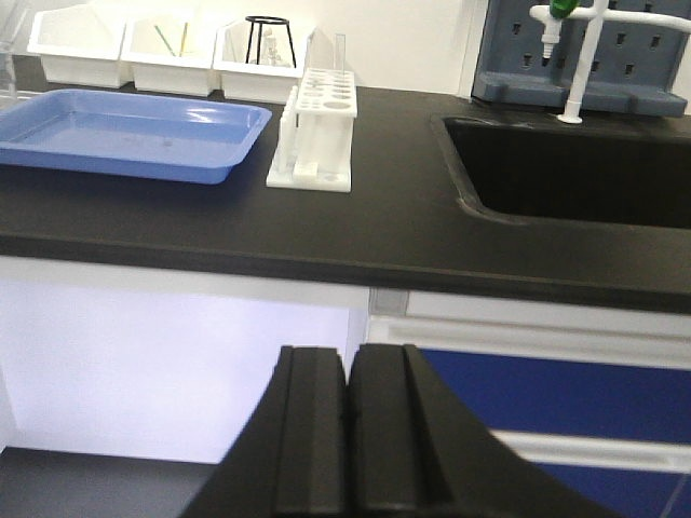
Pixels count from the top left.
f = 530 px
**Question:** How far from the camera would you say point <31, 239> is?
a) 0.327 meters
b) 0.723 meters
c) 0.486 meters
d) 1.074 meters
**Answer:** c

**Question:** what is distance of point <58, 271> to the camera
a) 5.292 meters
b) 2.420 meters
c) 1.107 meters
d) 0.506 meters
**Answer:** d

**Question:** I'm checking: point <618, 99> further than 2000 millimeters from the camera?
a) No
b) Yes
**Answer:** a

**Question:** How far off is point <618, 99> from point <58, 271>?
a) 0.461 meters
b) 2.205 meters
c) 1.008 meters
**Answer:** c

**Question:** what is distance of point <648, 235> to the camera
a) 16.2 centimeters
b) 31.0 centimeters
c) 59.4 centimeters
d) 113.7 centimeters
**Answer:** c

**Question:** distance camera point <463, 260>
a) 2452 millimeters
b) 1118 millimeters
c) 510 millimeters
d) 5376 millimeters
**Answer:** c

